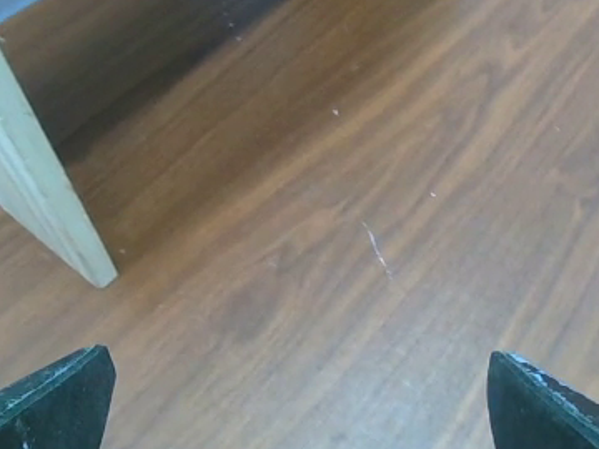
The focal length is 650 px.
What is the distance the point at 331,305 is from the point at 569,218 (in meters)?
0.170

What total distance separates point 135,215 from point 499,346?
0.799 ft

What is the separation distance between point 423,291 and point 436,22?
24.9 cm

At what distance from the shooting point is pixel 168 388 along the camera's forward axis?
14.27 inches

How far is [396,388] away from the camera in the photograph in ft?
1.175

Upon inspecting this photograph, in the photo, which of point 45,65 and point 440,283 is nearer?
point 440,283

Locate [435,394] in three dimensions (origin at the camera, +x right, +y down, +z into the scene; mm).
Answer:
(76, 96, 355)

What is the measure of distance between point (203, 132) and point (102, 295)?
140 millimetres

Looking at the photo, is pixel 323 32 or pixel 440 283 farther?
pixel 323 32

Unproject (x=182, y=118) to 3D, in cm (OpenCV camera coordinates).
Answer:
(-8.4, -7.5, 47.6)

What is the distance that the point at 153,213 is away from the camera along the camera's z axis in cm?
42.9

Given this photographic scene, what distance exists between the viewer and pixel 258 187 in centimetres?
44.0

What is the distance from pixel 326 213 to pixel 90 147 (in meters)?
0.174

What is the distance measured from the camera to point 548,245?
40.8 cm

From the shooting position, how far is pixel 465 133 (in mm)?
462

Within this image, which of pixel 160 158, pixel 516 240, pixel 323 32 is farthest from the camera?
pixel 323 32

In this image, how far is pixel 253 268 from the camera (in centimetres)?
40.4

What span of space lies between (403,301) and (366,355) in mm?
42

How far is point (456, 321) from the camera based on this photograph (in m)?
0.380

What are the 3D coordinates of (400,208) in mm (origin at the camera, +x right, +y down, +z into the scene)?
(67, -10, 427)

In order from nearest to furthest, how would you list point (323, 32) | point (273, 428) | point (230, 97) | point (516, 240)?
point (273, 428) → point (516, 240) → point (230, 97) → point (323, 32)

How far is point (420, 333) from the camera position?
376 millimetres

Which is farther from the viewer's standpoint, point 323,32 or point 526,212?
point 323,32
